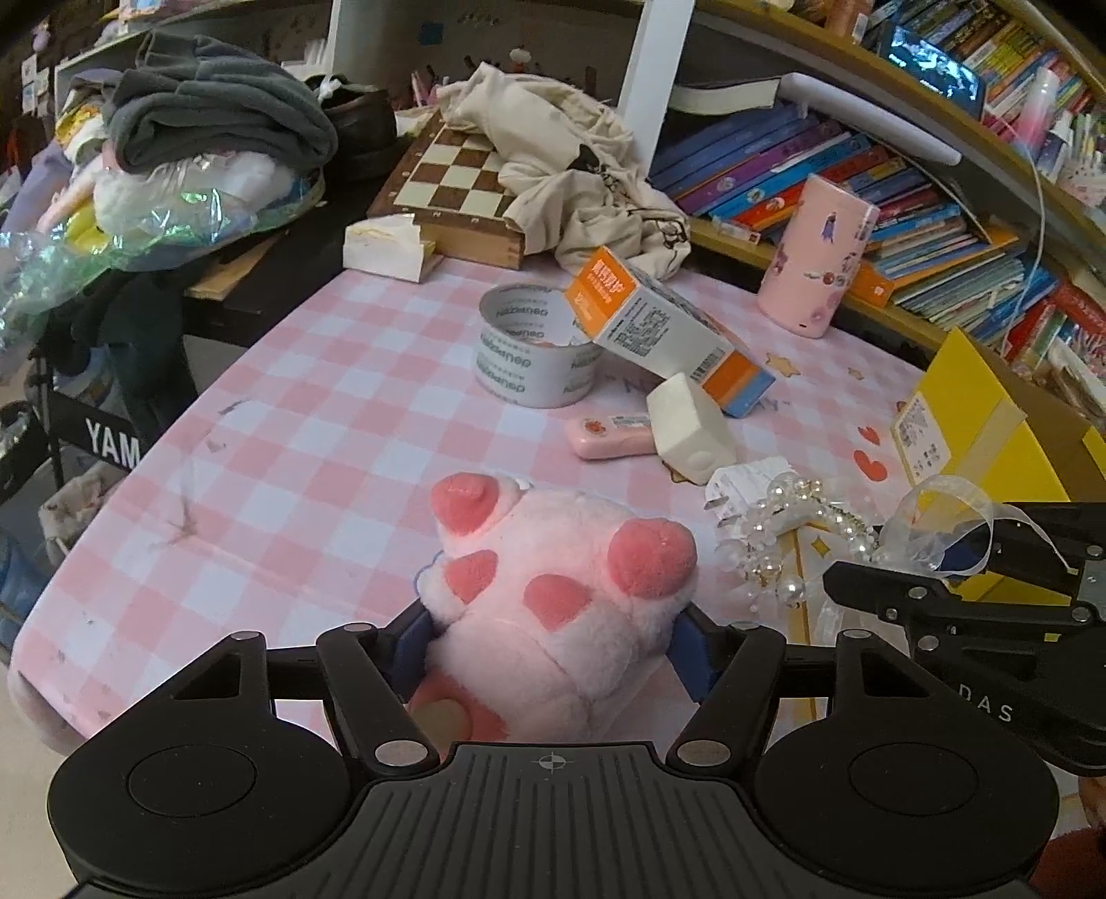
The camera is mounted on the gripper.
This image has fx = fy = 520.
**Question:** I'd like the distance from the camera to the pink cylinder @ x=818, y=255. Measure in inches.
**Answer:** 16.4 in

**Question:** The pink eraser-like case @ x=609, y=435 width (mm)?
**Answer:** 24 mm

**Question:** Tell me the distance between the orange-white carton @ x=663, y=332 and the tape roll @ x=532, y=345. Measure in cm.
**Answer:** 7.2 cm

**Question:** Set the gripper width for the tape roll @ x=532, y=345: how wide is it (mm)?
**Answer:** 71 mm

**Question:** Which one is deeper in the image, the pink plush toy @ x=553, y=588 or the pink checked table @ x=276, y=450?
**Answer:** the pink checked table

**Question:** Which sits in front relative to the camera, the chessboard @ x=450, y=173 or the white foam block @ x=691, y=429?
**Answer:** the white foam block

